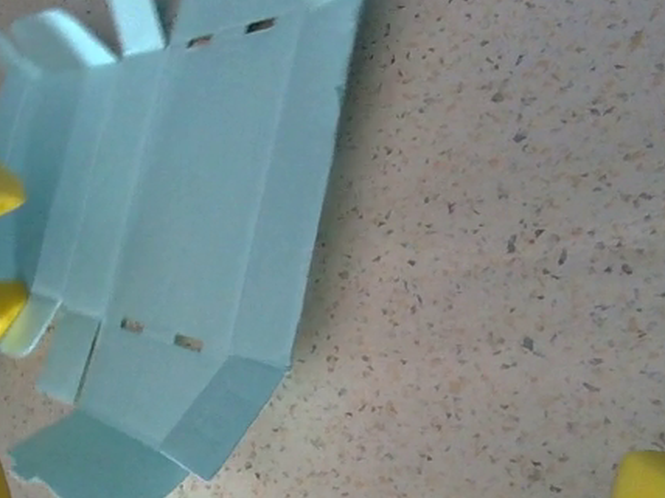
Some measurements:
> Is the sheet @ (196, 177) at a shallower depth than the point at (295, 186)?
Nope
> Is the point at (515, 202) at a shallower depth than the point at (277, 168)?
Yep
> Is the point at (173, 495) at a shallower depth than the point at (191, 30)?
Yep
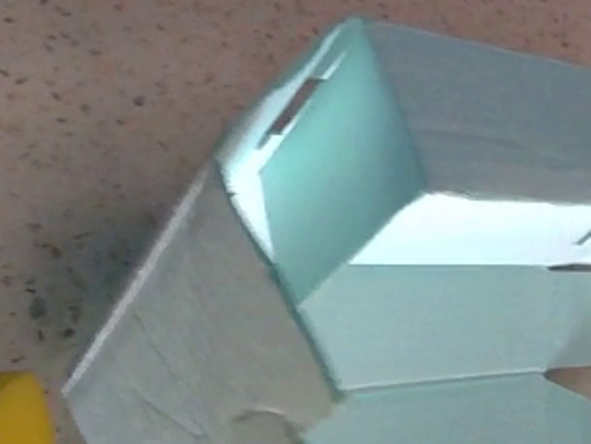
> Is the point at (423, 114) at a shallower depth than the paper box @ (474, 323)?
Yep
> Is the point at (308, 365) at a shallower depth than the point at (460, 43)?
Yep
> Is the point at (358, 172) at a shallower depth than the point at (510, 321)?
Yep
